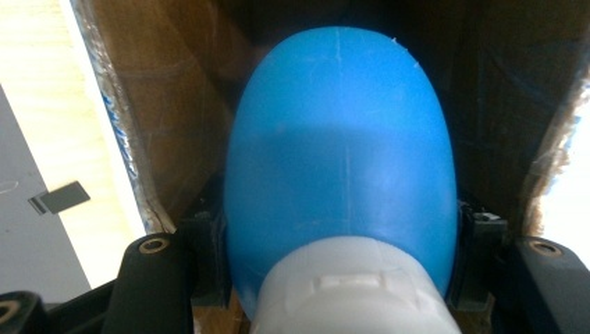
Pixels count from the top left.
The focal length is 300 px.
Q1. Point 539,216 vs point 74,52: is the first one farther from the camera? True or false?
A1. False

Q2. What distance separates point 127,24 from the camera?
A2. 2.7 inches

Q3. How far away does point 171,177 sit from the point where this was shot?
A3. 3.4 inches

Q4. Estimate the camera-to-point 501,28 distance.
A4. 3.3 inches

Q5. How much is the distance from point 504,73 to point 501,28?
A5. 0.5 inches

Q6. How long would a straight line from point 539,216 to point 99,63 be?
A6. 3.9 inches

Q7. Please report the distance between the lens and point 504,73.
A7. 3.2 inches

